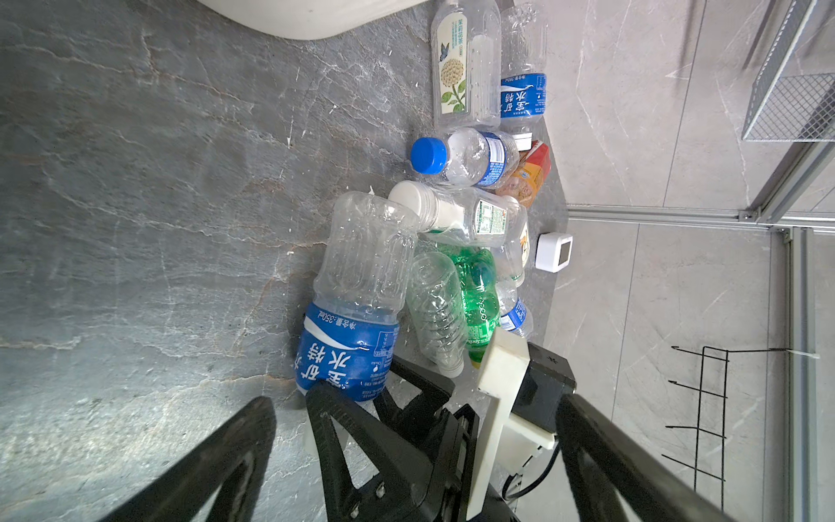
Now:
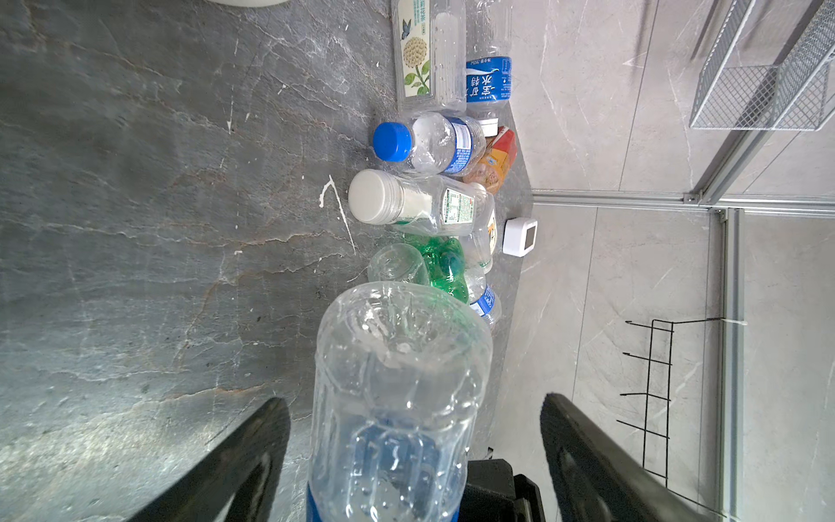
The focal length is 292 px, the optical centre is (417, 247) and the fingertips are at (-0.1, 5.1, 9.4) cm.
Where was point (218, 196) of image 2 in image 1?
[277, 202]
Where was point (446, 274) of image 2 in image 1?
[477, 284]
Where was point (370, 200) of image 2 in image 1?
[406, 209]
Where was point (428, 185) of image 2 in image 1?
[461, 197]
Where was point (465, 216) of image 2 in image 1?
[498, 227]
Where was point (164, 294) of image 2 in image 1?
[230, 286]
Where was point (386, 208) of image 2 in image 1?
[421, 217]
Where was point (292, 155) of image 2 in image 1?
[339, 167]
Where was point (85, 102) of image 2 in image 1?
[182, 122]
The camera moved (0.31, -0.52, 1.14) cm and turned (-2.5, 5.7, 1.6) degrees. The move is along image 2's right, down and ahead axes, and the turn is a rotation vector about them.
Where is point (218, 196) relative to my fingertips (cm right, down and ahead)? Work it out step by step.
Same point in image 1: (277, 202)
Lens distortion: small
Corrected for the turn = (277, 202) rotated by (2.5, -5.7, -1.6) degrees = (237, 191)
Parallax in x = 237 - 218 = 19 px
Pixels from centre = 237 - 417 = -180 px
Depth = (focal length × move right - pixels from centre × move ahead) / parallax = (292 × 0.31 - (-180) × 1.14) / 19 = (90.52 - (-205.2)) / 19 = 295.72 / 19 = 15.6 cm
Right of the camera = (x - centre x) × depth / focal length = (218 - 417) × 15.6 / 292 = -10.6 cm
Down from the camera = (y - centre y) × depth / focal length = (196 - 247) × 15.6 / 292 = -2.7 cm
Offset = (right, down, depth) - fingertips = (-10.6, -2.7, 15.6) - (-0.1, 5.1, 9.4) = (-10.5, -7.8, 6.2) cm
Is that point where the fingertips would close? no
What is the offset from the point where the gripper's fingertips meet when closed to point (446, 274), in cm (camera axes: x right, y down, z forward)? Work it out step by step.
Same point in image 1: (477, 284)
Lens distortion: small
Corrected for the turn = (477, 284) rotated by (2.5, -5.7, -1.6) degrees = (448, 269)
Parallax in y = 269 - 274 = -5 px, too small to triangulate
Depth by eye ≈ 32.1 cm
Right of the camera ≈ 3.2 cm
Down from the camera ≈ 2.8 cm
Offset = (right, down, depth) - fingertips = (3.2, 2.8, 32.1) - (-0.1, 5.1, 9.4) = (3.3, -2.3, 22.7) cm
Is that point where the fingertips would close? no
